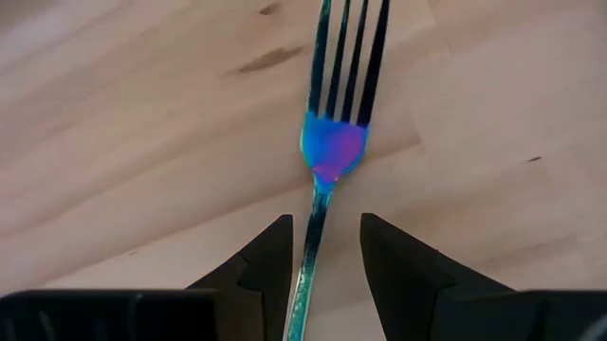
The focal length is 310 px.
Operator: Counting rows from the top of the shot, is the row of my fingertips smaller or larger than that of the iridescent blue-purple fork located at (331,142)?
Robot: Larger
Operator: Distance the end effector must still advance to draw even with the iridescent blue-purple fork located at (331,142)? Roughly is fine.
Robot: 2 cm
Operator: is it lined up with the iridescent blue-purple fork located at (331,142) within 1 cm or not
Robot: Nope
